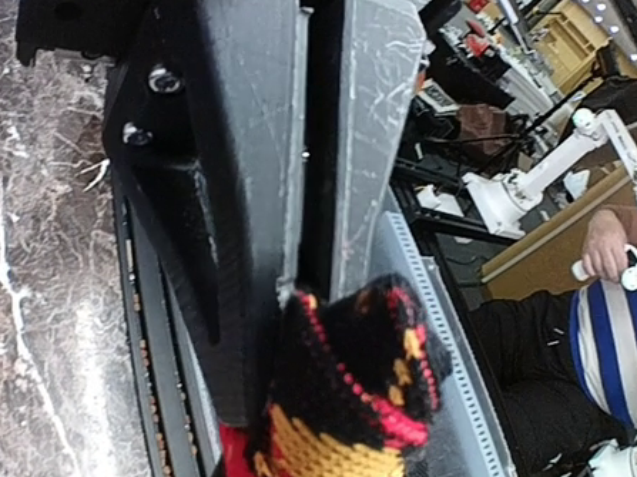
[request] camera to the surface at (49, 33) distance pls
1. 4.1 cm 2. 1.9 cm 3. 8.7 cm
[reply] 3
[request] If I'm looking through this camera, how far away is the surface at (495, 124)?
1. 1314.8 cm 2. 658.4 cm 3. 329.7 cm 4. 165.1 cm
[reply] 3
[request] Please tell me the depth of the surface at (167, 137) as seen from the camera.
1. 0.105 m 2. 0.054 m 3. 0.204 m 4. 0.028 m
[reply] 1
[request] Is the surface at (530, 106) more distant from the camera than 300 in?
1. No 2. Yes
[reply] 1
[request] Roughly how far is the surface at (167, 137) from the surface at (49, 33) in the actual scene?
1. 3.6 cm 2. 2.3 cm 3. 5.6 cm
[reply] 1
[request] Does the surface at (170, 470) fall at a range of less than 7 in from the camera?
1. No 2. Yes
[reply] 1
